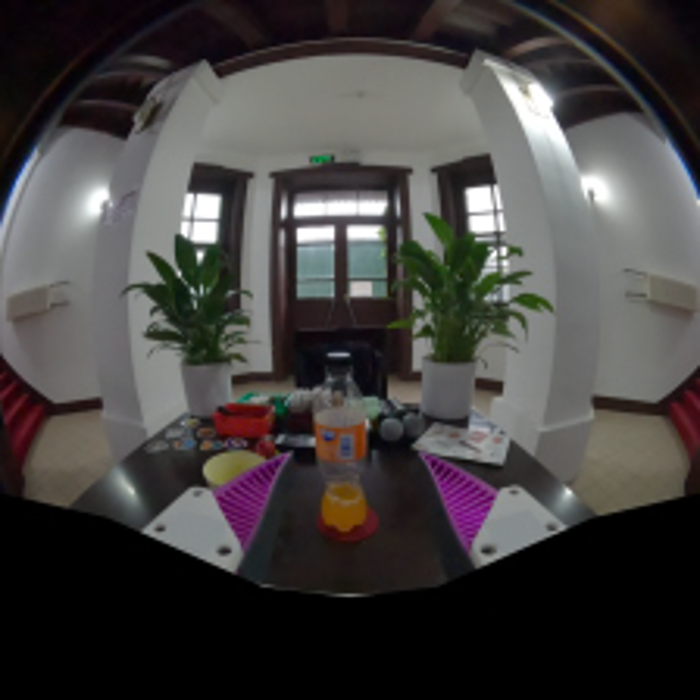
Let me know the depth of the glazed door at pixel column 339, row 267. Measure in cm. Around 407.3 cm.
Along the viewing direction, how far away is the dark table at pixel column 360, row 564? Measure in cm. 24.4 cm from the camera.
Calculate the distance from the glazed door at pixel column 339, row 267 to the dark table at pixel column 360, row 564. Measure in cm. Just about 411.9 cm.
Camera distance of the surface at column 382, row 567? Measure in cm. Depth: 23.7 cm.
Straight-line distance, the red coaster at pixel column 357, row 535 to the surface at column 439, row 135? Measure in cm. Straight line: 401.1 cm.
Let me check the distance from the surface at column 379, row 451 to the red bowl at pixel column 242, row 420. Measure in cm. 31.3 cm
